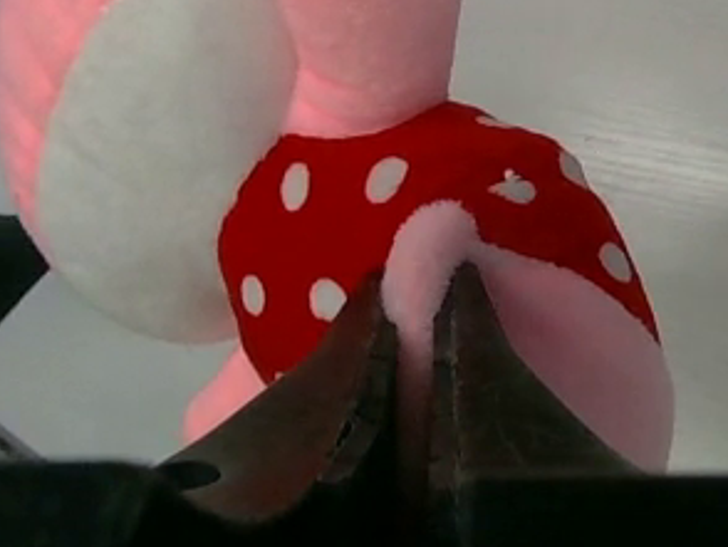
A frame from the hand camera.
The point at (184,256) is at a depth of 7.6 inches.
The distance between the lens and the point at (461,407) is 3.6 inches.
The point at (26,335) has a depth from the camera of 26.6 inches.
The point at (328,424) and the point at (442,162) are 2.9 inches apart.
The point at (328,424) lies at roughly 3.5 inches from the camera.
The straight-line distance between the point at (26,335) and the point at (461,407) is 24.8 inches.
In this photo, of the point at (536,412) and the point at (442,162), the more distant one is the point at (442,162).
